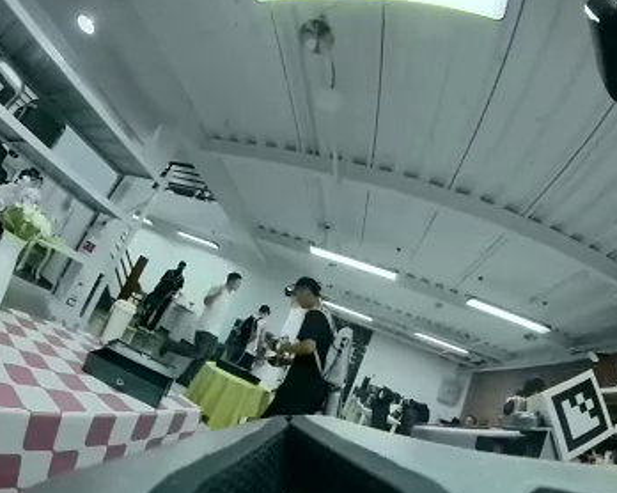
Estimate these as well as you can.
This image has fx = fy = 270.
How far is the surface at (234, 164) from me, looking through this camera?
Approx. 11.1 ft.
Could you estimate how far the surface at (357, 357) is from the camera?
Approx. 19.0 ft.
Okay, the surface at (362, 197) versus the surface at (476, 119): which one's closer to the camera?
The surface at (476, 119).
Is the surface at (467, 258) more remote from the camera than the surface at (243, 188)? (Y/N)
N.
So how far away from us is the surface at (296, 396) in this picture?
Approx. 5.7 ft.
